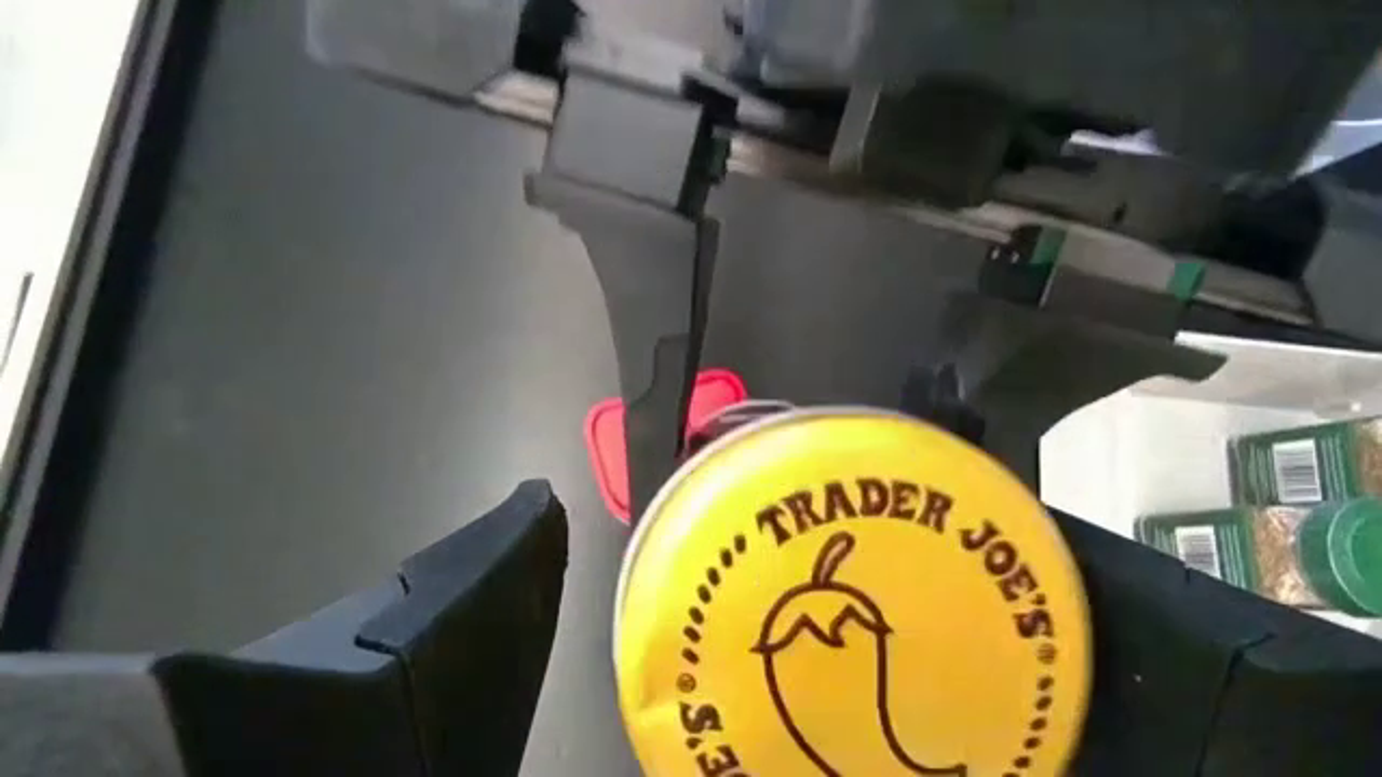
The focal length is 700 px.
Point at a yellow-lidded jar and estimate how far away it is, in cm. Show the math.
Position in the image: (851, 614)
Opposite edges: (618, 592), (1082, 592)
Apparent span = 1082 - 618 = 464 px
Actual span ~ 4.7 cm
Distance = focal length * actual span / apparent span = 700 * 4.7 / 464 = 7.1 cm
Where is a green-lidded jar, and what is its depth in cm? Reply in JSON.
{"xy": [1298, 553], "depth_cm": 26.9}
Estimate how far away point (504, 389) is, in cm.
35.7
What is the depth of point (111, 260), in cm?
35.1
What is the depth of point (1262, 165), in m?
0.056
